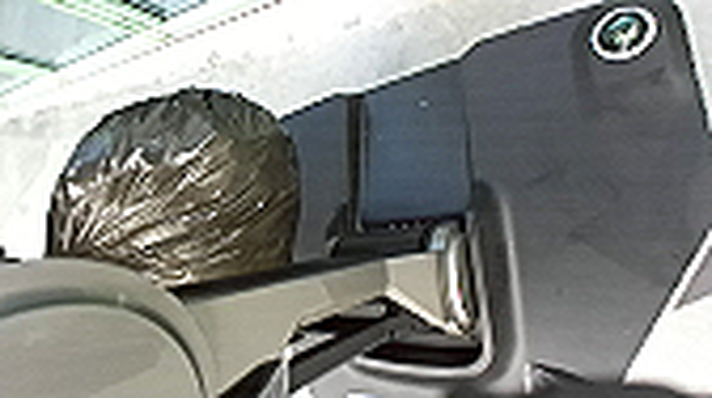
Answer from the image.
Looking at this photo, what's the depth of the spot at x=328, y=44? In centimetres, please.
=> Approx. 100.0 cm
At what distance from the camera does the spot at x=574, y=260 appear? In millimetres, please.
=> Approx. 435 mm
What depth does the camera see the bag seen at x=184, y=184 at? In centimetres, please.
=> Approx. 30.0 cm
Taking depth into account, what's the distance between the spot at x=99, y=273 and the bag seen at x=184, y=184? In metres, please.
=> Approx. 0.167 m
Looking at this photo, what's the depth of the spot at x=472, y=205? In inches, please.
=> Approx. 19.3 in
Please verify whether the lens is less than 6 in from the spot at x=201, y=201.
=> No
